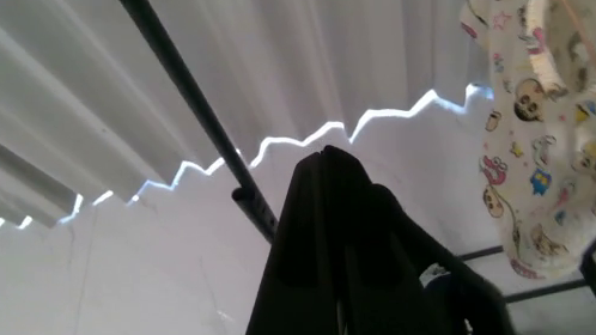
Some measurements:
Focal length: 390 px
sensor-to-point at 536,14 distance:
42 centimetres
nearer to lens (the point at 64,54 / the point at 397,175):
The point at 64,54
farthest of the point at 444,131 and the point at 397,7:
The point at 444,131
